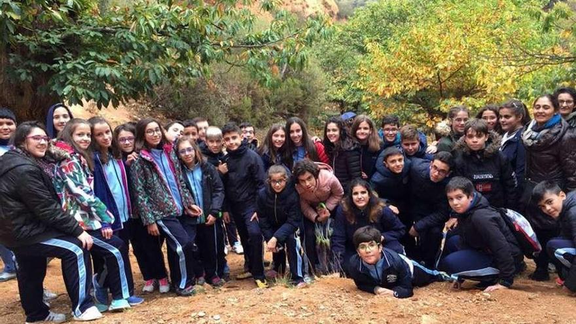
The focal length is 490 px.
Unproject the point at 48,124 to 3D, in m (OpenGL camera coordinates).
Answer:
(-2.45, 0.38, -4.97)

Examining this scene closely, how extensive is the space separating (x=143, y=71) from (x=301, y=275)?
10.1 ft

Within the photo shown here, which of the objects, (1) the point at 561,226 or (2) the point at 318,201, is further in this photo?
(2) the point at 318,201

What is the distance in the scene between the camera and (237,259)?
680cm

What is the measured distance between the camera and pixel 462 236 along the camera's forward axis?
4598 millimetres

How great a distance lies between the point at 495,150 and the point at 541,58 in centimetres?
399

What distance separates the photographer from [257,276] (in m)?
5.43

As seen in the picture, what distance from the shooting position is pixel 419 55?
13.1 meters

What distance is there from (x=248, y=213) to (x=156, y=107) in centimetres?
1170

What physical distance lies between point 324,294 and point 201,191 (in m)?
1.75

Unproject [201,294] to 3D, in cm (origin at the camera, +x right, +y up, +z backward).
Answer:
(-85, -130, -476)

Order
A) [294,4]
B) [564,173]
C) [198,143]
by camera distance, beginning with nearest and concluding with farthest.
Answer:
[564,173], [198,143], [294,4]

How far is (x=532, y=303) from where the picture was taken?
12.7 ft

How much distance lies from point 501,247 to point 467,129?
1.17 metres

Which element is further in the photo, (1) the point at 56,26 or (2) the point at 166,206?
(1) the point at 56,26

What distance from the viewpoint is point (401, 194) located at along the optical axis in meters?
5.23

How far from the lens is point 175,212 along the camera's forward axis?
482 centimetres

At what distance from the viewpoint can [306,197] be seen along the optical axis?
205 inches

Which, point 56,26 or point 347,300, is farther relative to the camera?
point 56,26

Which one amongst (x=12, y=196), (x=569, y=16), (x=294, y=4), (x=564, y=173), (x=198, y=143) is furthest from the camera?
(x=294, y=4)

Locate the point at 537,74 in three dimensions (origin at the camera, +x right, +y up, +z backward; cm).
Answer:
(504, 176, -982)

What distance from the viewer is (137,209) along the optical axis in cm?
474

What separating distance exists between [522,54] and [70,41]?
6.89m
